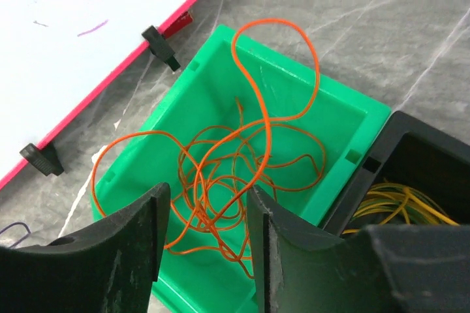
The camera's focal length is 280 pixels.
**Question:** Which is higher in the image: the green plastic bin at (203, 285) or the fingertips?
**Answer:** the fingertips

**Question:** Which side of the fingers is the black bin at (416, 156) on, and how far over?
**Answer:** right by 11.7 cm

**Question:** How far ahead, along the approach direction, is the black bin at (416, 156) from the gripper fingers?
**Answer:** 2.0 cm

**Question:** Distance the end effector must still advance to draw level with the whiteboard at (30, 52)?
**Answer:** 13.7 cm

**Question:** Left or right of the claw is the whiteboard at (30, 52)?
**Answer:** left

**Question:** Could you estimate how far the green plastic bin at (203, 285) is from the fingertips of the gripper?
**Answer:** 9.8 cm

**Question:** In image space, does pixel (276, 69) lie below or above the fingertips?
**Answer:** above

